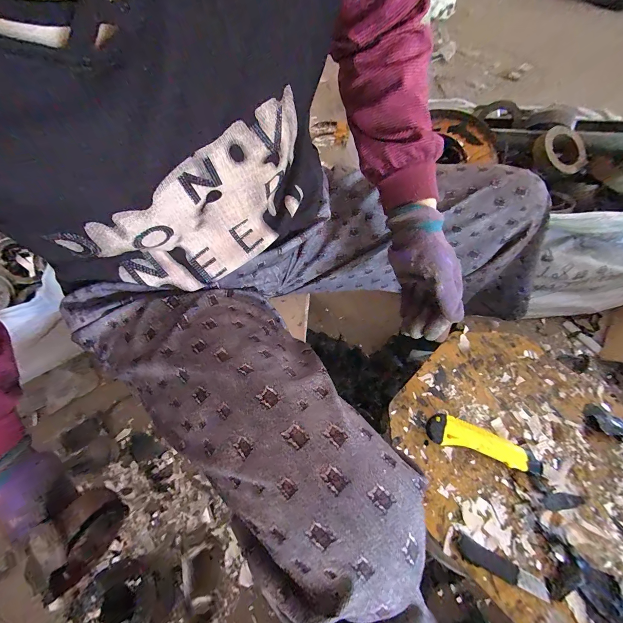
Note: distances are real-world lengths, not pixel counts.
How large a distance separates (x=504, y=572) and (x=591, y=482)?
0.18m

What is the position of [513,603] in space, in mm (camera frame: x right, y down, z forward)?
(226, 326, 336)

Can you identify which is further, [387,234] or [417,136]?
[387,234]

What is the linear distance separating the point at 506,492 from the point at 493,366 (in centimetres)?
18.5

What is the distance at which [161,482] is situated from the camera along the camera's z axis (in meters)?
0.61

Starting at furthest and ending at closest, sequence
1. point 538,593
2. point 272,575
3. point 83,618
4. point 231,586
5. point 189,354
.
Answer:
point 231,586, point 83,618, point 538,593, point 189,354, point 272,575

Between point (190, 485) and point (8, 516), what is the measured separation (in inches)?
12.94

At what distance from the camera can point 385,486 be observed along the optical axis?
0.19 metres

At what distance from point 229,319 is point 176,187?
138 mm

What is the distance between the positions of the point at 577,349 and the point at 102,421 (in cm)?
122.8

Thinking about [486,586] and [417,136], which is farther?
[486,586]

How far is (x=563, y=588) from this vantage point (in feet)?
1.13

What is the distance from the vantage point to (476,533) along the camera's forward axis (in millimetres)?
369

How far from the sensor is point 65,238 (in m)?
0.20

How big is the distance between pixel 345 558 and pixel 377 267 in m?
0.39

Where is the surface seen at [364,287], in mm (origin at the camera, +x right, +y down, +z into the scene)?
(94, -44, 538)

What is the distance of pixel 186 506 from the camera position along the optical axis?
59.4 centimetres

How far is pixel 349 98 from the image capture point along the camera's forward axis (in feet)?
1.10

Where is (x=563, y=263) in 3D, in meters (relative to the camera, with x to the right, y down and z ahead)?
(0.594, -0.114, 0.707)

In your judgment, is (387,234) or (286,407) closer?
(286,407)

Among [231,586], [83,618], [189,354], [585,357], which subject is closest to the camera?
[189,354]

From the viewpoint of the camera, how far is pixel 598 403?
47.5 cm

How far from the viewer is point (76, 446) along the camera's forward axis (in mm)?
640
